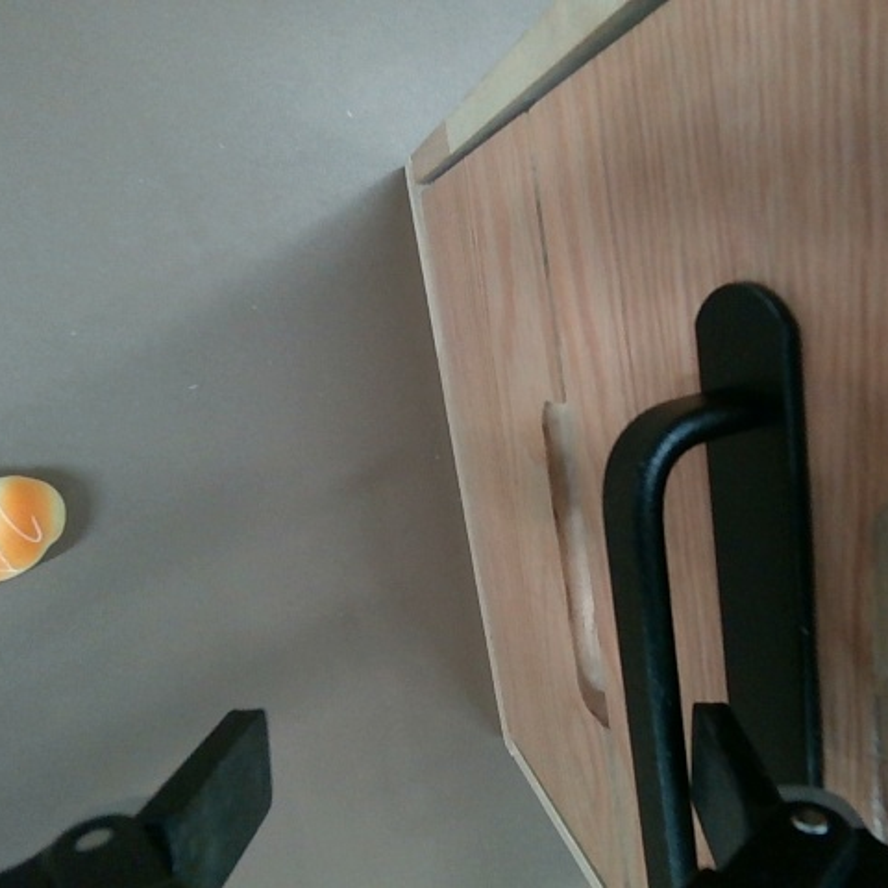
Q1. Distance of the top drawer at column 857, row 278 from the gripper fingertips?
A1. 0.115 meters

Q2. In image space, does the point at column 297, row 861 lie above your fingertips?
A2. no

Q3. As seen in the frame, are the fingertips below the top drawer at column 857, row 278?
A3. yes

